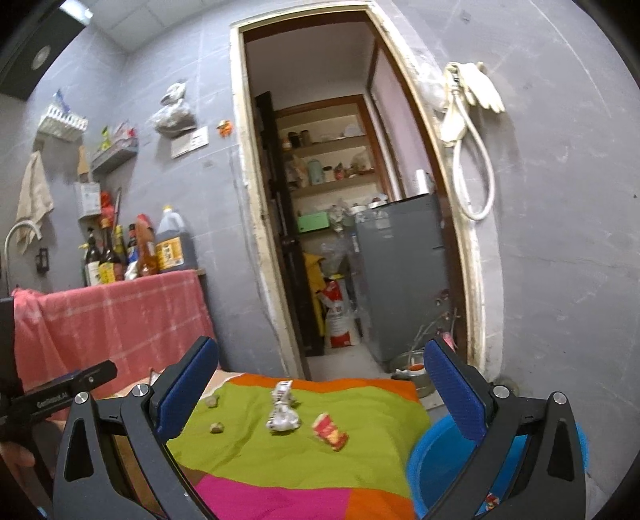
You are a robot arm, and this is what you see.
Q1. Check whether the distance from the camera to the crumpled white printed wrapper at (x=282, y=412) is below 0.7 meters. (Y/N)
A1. Y.

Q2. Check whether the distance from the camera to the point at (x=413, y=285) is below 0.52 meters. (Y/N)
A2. N.

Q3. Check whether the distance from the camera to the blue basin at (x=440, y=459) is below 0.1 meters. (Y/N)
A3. N.

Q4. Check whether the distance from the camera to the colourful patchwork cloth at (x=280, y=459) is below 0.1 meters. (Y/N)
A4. N.

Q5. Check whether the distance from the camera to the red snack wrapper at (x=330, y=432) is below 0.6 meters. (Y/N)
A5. Y.

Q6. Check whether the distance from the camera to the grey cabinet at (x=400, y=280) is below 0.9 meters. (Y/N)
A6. N.

